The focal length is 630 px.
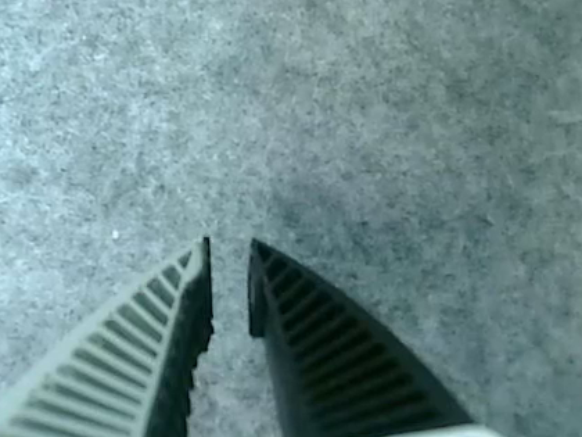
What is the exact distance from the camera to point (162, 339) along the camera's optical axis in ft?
0.33

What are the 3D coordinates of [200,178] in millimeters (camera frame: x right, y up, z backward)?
(-23, 10, -155)

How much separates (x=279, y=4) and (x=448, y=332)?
0.308 ft

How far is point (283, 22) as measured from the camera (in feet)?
0.50

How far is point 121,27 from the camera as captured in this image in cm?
15.0

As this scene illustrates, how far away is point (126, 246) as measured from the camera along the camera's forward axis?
0.507 feet

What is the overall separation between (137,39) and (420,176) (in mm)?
79

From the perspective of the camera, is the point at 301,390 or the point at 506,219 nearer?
the point at 301,390

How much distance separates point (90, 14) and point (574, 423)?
162 mm

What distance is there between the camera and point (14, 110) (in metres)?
0.15

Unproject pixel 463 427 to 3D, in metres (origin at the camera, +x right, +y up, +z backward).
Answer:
(0.023, -0.028, -0.087)

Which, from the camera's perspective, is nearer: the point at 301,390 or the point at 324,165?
the point at 301,390

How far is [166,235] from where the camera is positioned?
0.15 meters

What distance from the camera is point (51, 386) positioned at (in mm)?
90

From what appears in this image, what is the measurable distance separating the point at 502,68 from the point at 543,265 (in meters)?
0.05

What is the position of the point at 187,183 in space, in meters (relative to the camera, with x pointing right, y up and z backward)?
(-0.026, 0.009, -0.155)

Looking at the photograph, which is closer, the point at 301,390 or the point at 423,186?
the point at 301,390

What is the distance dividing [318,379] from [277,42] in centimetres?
8.8

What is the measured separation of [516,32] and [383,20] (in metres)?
0.04

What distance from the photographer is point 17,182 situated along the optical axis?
151 millimetres

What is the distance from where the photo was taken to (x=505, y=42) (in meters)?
0.16
